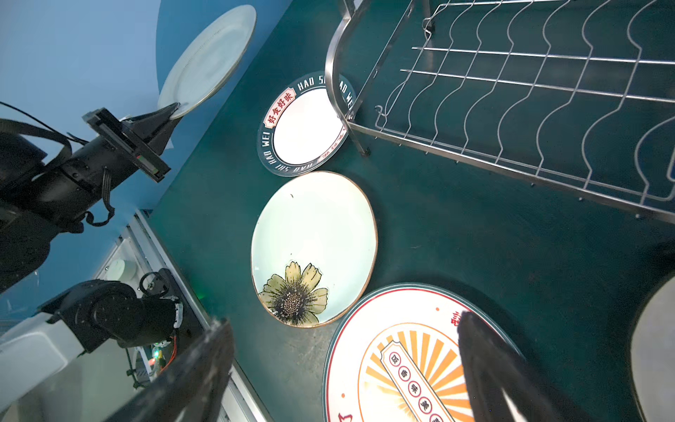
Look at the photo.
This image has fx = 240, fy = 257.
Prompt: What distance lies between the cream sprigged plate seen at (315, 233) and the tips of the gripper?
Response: ~25.8 centimeters

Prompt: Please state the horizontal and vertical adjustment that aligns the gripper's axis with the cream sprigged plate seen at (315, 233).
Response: Left 3.6 centimeters / down 11.3 centimeters

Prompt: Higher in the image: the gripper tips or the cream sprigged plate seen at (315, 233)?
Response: The cream sprigged plate seen at (315, 233)

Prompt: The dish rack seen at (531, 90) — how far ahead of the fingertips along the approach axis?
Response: ~24.4 centimeters

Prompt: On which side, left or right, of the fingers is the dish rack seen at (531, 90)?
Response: Right

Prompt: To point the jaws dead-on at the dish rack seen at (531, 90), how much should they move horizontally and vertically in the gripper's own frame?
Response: Right 22.7 centimeters / up 6.9 centimeters

